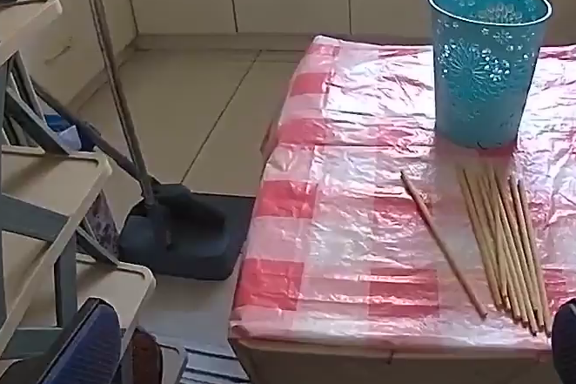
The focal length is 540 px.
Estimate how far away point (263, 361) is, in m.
0.41
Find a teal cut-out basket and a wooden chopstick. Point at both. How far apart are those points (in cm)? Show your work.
Teal cut-out basket: at (488, 91), depth: about 53.8 cm
Wooden chopstick: at (411, 189), depth: about 53.7 cm
Gap in the image plane: about 13.0 cm
Depth gap = 53.8 - 53.7 = 0.1 cm
Total distance = sqrt(gap in the image plane^2 + depth gap^2) = sqrt(13.0^2 + 0.1^2) = 13.0 cm
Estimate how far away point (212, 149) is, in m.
1.35
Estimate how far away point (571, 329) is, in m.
0.10
